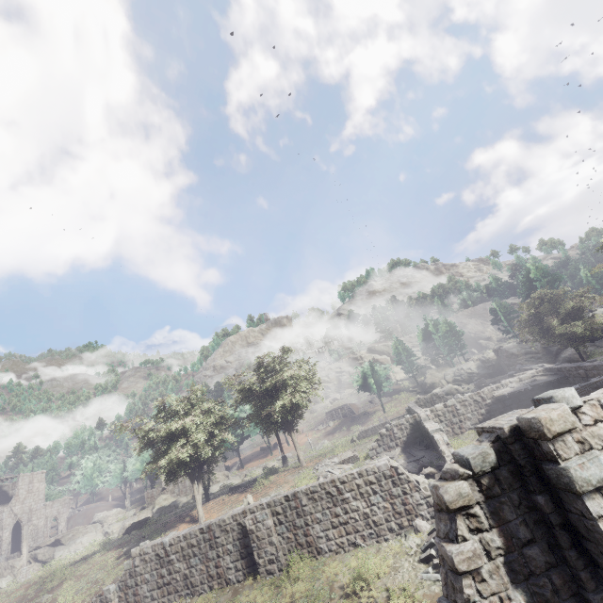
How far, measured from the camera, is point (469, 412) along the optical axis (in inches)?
878

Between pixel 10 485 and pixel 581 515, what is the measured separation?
7147 cm

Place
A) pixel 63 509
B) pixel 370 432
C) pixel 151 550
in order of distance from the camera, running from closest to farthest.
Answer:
pixel 151 550 < pixel 370 432 < pixel 63 509

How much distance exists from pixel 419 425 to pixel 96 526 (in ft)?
158

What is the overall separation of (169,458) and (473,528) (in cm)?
2239

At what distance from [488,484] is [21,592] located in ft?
126

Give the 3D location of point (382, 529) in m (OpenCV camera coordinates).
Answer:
(3.74, 10.48, 13.83)

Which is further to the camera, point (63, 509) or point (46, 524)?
point (63, 509)

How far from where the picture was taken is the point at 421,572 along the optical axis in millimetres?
11242

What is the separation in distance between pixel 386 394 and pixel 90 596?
5360cm

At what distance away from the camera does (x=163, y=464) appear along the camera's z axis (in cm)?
2195

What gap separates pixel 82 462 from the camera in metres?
75.1

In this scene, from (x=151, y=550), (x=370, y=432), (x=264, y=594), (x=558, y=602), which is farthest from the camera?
(x=370, y=432)

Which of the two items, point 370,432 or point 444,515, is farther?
point 370,432

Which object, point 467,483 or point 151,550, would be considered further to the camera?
point 151,550

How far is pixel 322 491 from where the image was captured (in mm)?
14859

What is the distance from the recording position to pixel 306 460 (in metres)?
30.3

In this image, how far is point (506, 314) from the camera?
65438mm

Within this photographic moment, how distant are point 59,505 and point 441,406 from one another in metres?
62.8

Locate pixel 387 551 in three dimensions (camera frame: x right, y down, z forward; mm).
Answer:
(3708, 10760, 12969)

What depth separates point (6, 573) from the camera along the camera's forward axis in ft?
119

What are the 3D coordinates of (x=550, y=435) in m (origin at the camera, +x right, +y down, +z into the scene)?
(4.94, 2.66, 5.98)

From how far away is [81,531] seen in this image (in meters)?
40.7
